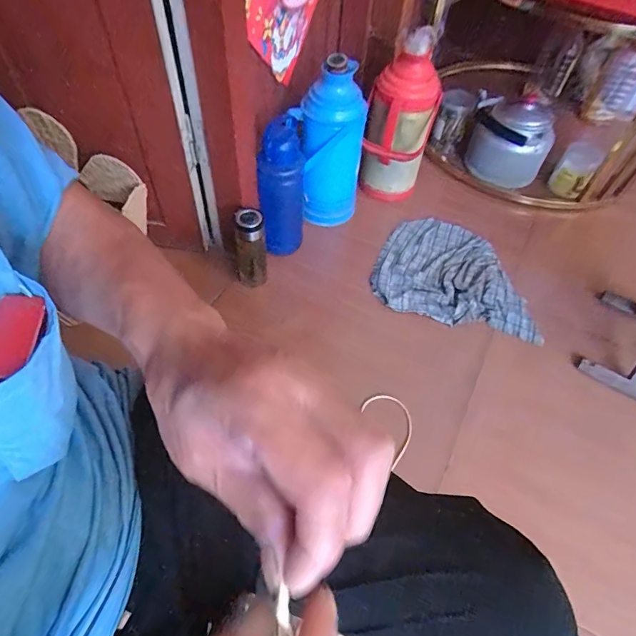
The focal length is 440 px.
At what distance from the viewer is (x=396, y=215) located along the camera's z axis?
46.47 inches

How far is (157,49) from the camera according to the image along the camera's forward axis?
0.707 meters

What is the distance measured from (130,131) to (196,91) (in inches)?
5.79

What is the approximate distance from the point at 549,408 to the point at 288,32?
91.4 centimetres

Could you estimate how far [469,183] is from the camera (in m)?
1.217

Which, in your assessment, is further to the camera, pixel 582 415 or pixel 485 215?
pixel 485 215

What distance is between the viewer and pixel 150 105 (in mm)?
775

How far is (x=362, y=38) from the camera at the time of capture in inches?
41.35

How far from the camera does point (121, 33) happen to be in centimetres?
67.6

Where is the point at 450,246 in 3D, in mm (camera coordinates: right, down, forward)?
(337, -181, 1133)

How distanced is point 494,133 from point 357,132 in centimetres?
41.7

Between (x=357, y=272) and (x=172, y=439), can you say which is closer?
(x=172, y=439)

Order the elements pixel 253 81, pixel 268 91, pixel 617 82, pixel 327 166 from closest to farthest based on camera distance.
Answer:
pixel 253 81, pixel 268 91, pixel 327 166, pixel 617 82

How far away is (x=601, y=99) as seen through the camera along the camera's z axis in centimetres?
152.4

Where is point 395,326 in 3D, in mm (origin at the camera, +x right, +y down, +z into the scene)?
(174, 20, 993)

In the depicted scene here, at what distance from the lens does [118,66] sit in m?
0.717

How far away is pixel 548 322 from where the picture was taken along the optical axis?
3.517 ft

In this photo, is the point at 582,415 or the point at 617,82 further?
the point at 617,82

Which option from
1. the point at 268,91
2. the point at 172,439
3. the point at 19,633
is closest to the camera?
the point at 172,439

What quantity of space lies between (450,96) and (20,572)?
1.396 m

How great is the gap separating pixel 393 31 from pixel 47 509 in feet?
3.769

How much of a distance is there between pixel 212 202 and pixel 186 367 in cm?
79.6

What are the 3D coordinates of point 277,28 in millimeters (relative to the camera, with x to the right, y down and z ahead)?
(-79, -559, 865)
